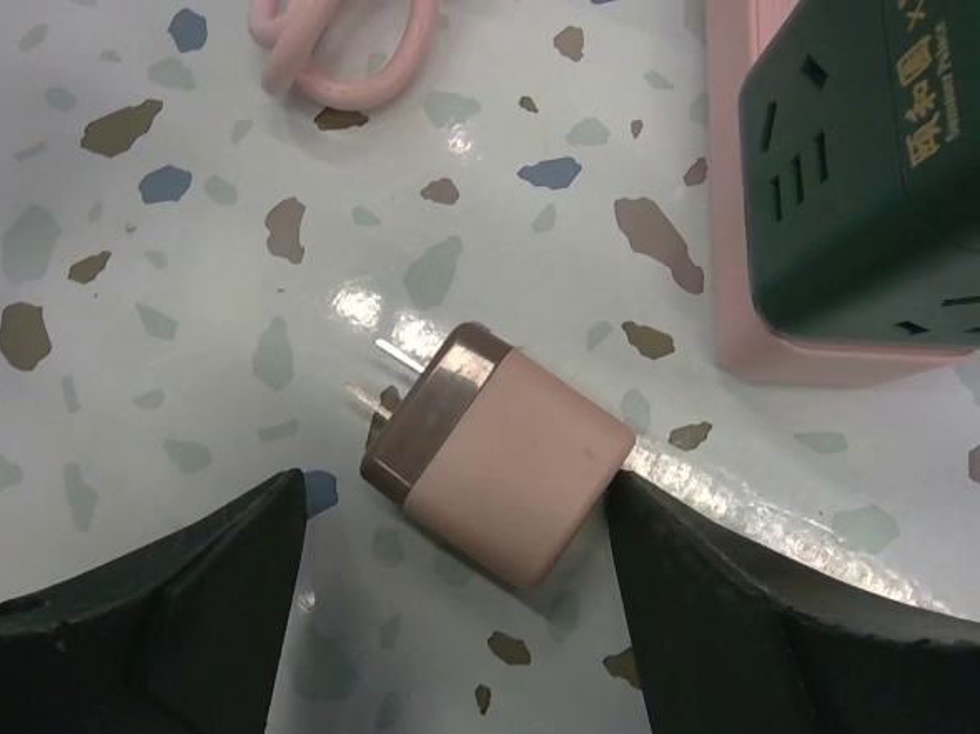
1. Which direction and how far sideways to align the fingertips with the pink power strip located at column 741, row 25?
Best guess: 6.3 cm to the right.
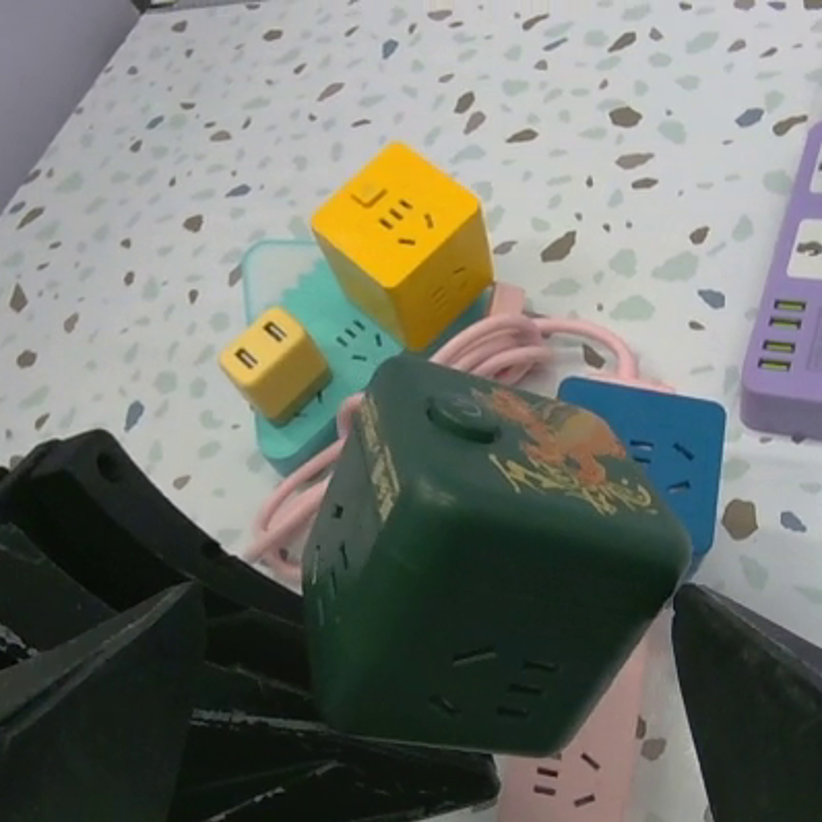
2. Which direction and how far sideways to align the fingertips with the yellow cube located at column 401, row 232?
Best guess: 1.8 cm to the left.
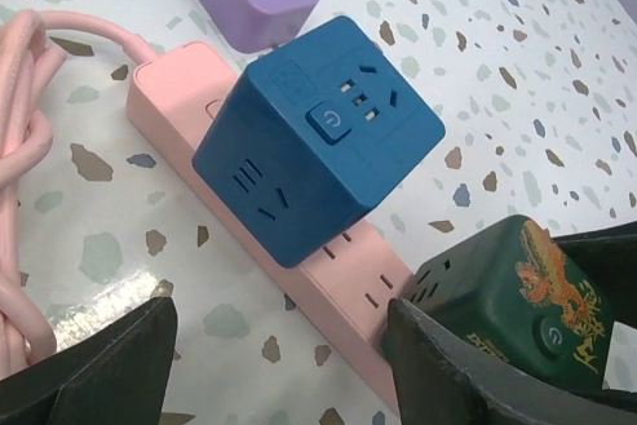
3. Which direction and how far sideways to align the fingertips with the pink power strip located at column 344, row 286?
Best guess: 2.4 cm to the right.
